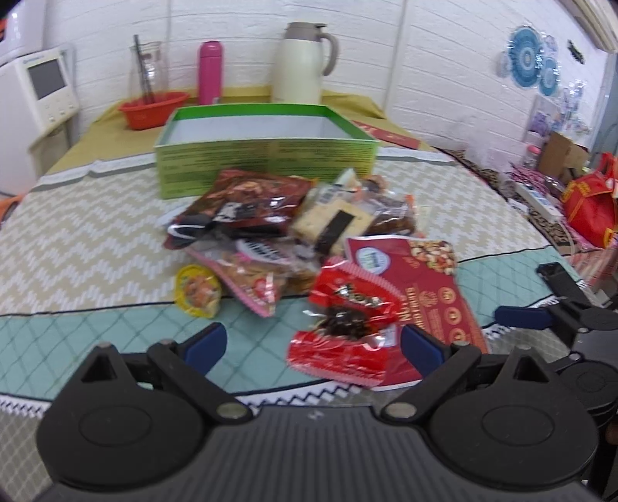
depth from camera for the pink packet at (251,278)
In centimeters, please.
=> About 18.7 cm from the camera.
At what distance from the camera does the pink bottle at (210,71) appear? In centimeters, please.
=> The depth is 55.6 cm.
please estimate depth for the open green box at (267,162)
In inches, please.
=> I'd estimate 12.9 in.
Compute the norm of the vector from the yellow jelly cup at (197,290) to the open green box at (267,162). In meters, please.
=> Close to 0.188 m.
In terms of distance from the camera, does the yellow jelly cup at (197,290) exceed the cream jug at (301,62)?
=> no
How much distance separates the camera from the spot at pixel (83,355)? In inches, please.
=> Its depth is about 6.0 in.
